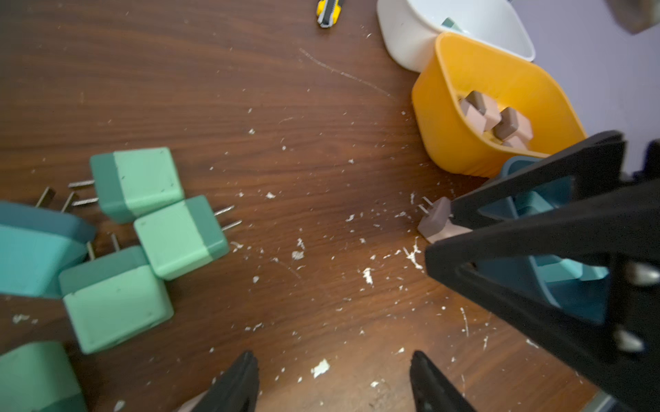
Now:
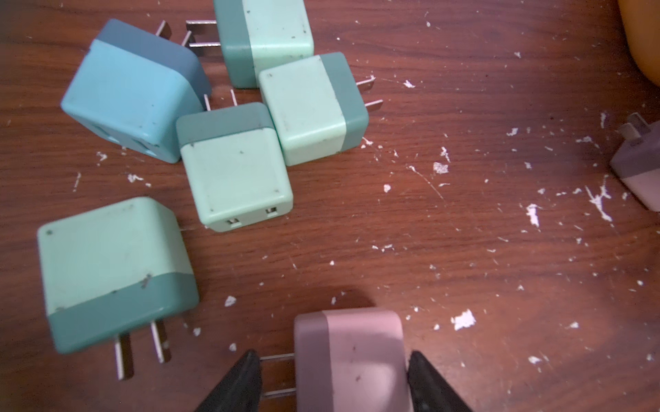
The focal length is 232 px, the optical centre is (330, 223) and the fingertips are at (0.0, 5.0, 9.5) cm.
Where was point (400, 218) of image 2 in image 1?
[267, 301]
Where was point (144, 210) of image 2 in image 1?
[28, 357]
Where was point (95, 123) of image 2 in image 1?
out of view
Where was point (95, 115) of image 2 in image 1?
out of view
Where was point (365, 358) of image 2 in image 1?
out of view
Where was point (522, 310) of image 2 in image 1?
[364, 349]
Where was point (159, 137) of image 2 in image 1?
[42, 290]
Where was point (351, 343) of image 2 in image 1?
out of view
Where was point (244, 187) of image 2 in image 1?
[122, 316]
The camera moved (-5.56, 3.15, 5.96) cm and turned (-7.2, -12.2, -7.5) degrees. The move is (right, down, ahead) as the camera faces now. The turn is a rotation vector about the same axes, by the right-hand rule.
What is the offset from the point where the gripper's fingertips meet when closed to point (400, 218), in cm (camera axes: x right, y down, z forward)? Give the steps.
Same point in image 1: (267, 301)
Lens distortion: small
Corrected for the turn = (267, 301) rotated by (7.2, 12.2, 7.5) degrees = (312, 262)
Disparity in x = 312 - 400 = -88 px
Pixels from centre = 312 - 330 = -18 px
Depth = (focal length · move right - pixels from centre · move ahead) / disparity = (232 · (-5.56) - (-18) · 5.96) / (-88) = (-1289.92 - (-107.28)) / (-88) = -1182.64 / (-88) = 13.4 cm
Right of the camera = (x - centre x) · depth / focal length = (400 - 330) · 13.4 / 232 = 4.0 cm
Down from the camera = (y - centre y) · depth / focal length = (218 - 223) · 13.4 / 232 = -0.3 cm
From the fingertips = (right, down, depth) - fingertips = (4.0, -0.3, 13.4) - (0.0, 5.0, 9.5) = (4.0, -5.3, 3.9) cm
If I closed now, would that point be between the fingertips? no
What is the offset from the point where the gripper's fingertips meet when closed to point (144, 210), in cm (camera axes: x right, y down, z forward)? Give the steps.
Same point in image 1: (28, 357)
Lens distortion: small, but non-square pixels can throw off triangulation
Estimated depth ≈ 9.0 cm
Right of the camera = (x - centre x) · depth / focal length = (144 - 330) · 9.0 / 232 = -7.2 cm
Down from the camera = (y - centre y) · depth / focal length = (210 - 223) · 9.0 / 232 = -0.5 cm
From the fingertips = (right, down, depth) - fingertips = (-7.2, -0.5, 9.0) - (0.0, 5.0, 9.5) = (-7.2, -5.5, -0.5) cm
If I closed now, would that point be between the fingertips? no
